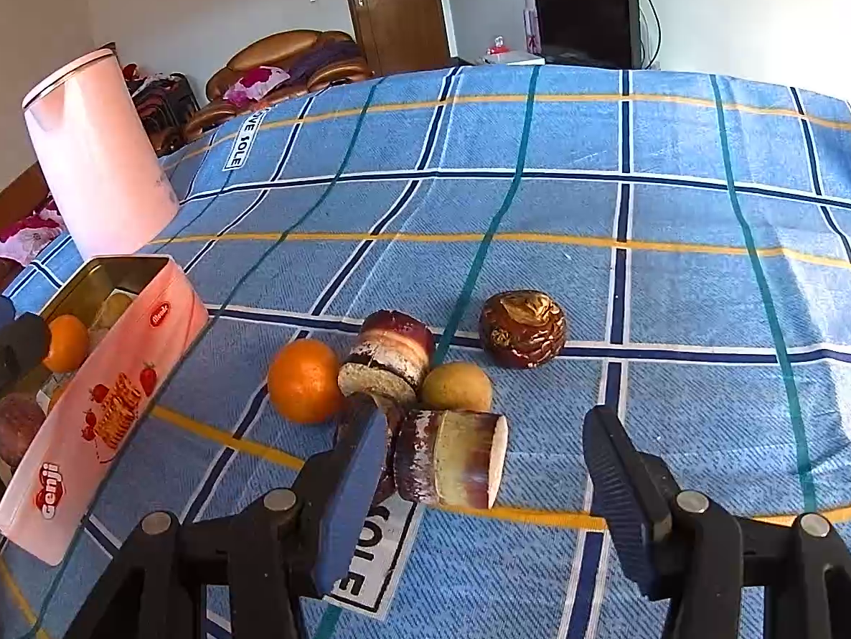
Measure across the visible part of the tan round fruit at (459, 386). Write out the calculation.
Actual span ≈ 2.6 cm
Opposite edges: (422, 385), (492, 388)
Apparent span = √((492 - 422)² + (388 - 385)²) = 70 px
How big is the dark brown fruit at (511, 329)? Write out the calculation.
Actual span ≈ 3.7 cm
Opposite edges: (478, 329), (567, 329)
Apparent span = 567 - 478 = 89 px
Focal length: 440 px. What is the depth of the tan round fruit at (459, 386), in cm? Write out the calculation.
Depth = focal length × actual span / apparent span = 440 × 2.6 / 70 = 16.3 cm
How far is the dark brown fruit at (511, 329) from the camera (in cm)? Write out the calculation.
Depth = focal length × actual span / apparent span = 440 × 3.7 / 89 = 18.3 cm
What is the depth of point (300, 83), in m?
2.870
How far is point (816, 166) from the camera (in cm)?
25.9
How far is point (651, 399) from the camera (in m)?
0.164
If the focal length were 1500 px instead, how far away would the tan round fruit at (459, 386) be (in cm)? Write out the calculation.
Depth = focal length × actual span / apparent span = 1500 × 2.6 / 70 = 55.7 cm
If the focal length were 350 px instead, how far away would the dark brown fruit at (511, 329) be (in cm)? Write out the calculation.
Depth = focal length × actual span / apparent span = 350 × 3.7 / 89 = 14.6 cm
